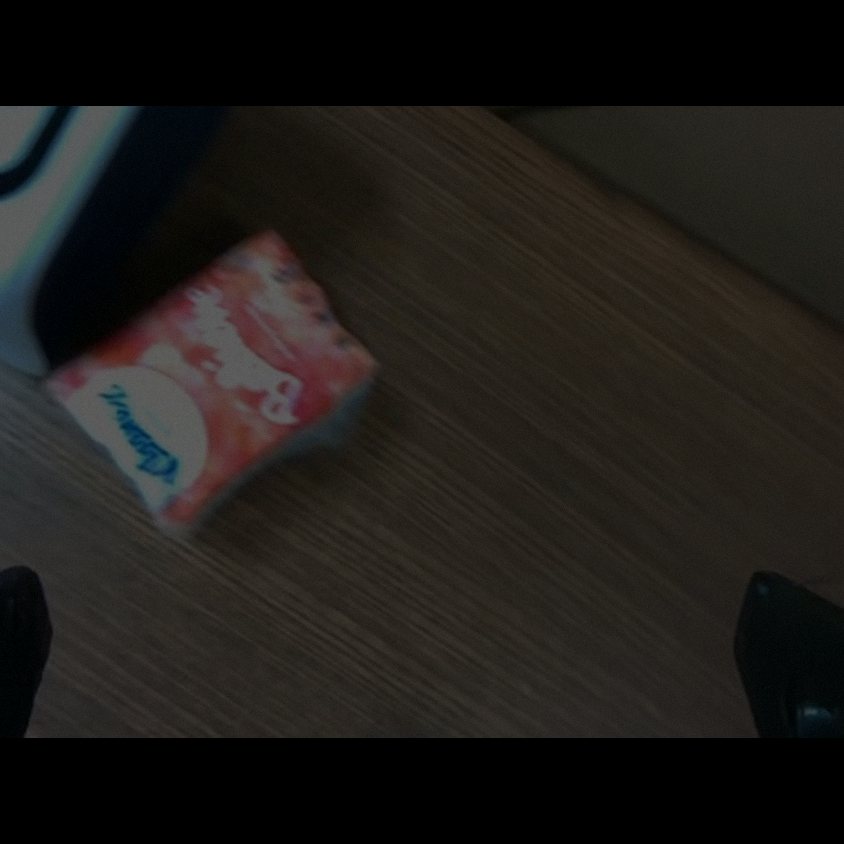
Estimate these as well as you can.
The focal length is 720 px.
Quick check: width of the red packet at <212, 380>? 0.06 metres
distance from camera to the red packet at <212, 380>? 0.18 metres
